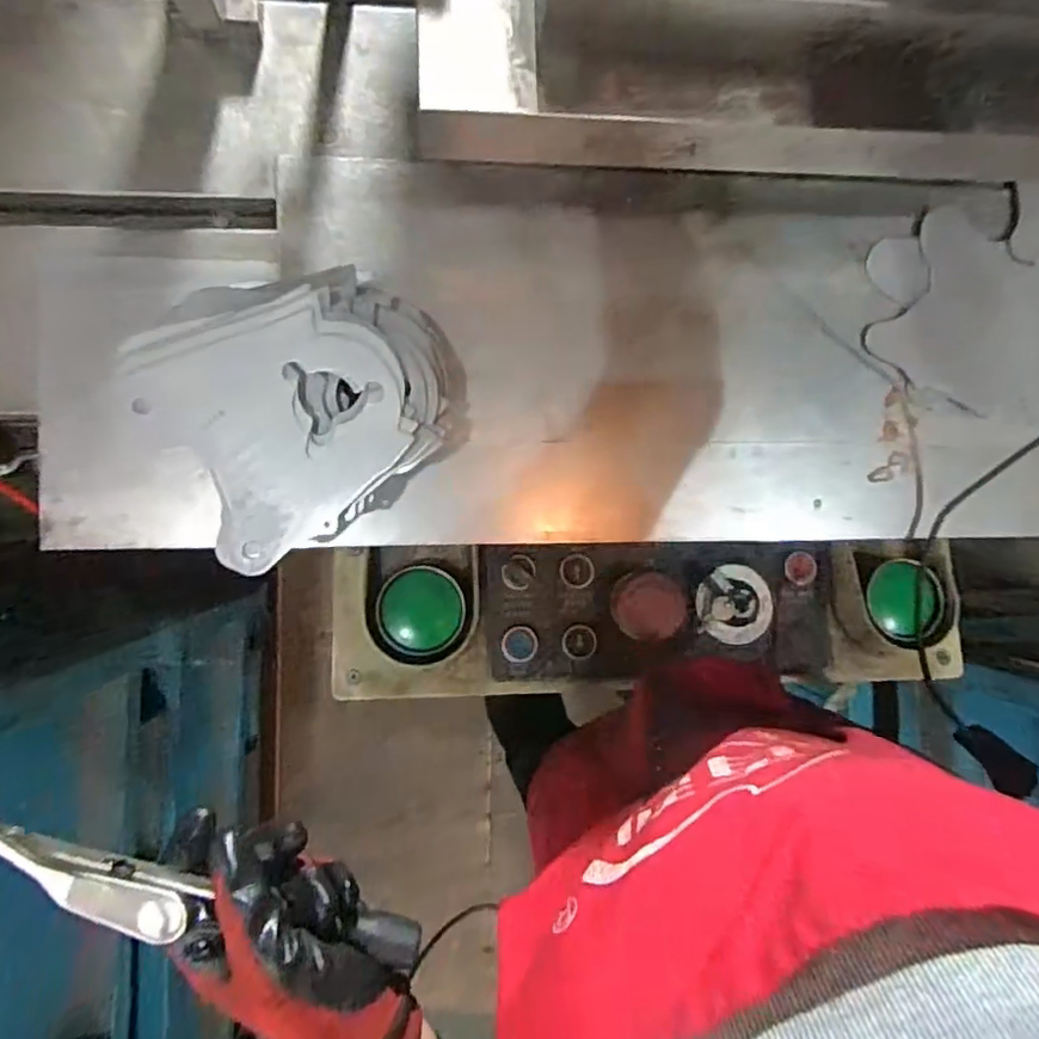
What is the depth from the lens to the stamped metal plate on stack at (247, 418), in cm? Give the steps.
Edges: (183, 320), (314, 546)
True size across the view ~ 14.9 cm
Apparent size = sqrt((314 - 183)**2 + (546 - 320)**2) = 261 px
Focal length ~ 690 px
Depth = focal length * true size / apparent size = 690 * 14.9 / 261 = 39.4 cm
